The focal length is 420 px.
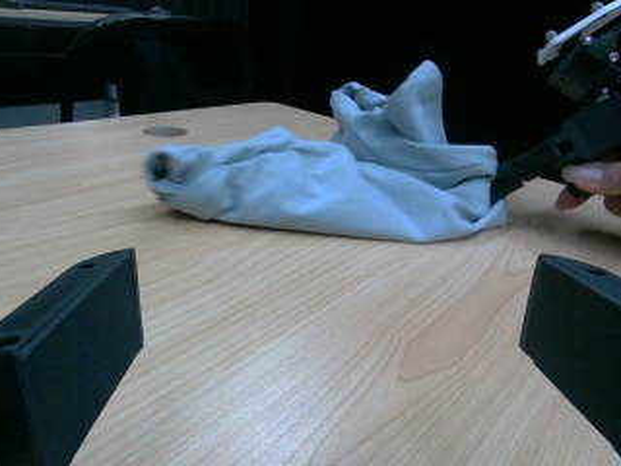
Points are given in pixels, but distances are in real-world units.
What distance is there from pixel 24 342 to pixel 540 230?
0.35 metres

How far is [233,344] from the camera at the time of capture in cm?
18.4

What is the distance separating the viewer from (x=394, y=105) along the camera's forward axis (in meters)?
0.31

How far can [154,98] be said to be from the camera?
84.3 cm

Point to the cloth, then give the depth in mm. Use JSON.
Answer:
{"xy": [332, 179], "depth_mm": 289}

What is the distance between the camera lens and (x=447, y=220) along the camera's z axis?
29.3 centimetres

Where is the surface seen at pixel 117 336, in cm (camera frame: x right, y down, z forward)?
(-3.8, 2.1, 8.1)

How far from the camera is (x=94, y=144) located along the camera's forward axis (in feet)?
1.34

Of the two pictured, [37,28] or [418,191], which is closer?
[418,191]

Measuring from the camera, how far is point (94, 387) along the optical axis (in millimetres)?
72

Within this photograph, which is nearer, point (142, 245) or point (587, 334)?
point (587, 334)

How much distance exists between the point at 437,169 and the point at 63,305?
28.3 cm

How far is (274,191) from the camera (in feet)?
0.90

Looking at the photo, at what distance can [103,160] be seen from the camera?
0.37 metres

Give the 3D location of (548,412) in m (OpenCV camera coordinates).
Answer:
(0.093, 0.070, 0.169)

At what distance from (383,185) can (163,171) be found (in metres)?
0.15

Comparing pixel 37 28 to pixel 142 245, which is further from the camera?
pixel 37 28

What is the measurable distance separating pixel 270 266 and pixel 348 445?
116mm
